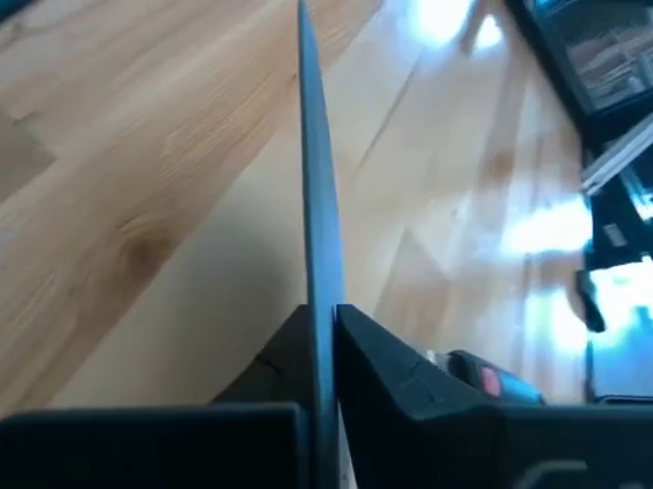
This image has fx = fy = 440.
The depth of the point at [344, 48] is 10 inches.
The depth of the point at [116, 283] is 5 inches.
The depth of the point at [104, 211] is 5 inches.
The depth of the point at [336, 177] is 8 inches.
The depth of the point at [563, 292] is 15 inches.
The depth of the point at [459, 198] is 12 inches.
